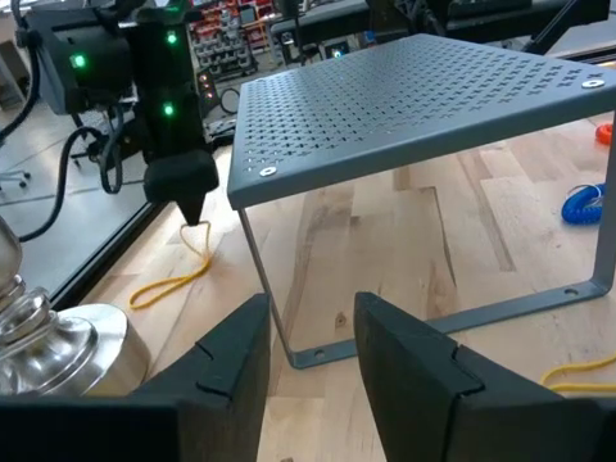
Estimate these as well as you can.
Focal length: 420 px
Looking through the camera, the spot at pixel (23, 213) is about 134 inches away.
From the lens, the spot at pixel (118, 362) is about 11 inches away.
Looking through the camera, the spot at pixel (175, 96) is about 14 inches away.
